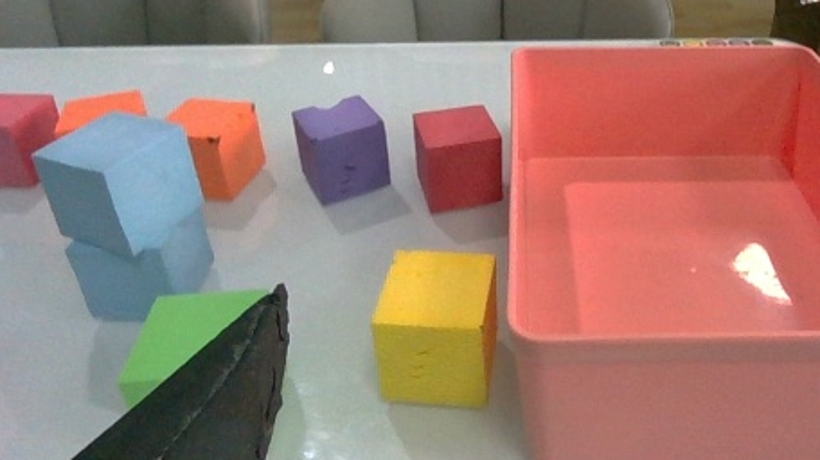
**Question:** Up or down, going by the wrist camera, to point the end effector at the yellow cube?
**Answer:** Down

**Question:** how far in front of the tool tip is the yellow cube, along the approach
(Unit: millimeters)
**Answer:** ~200 millimeters

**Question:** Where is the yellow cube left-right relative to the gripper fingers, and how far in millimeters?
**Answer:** 40 millimeters to the left

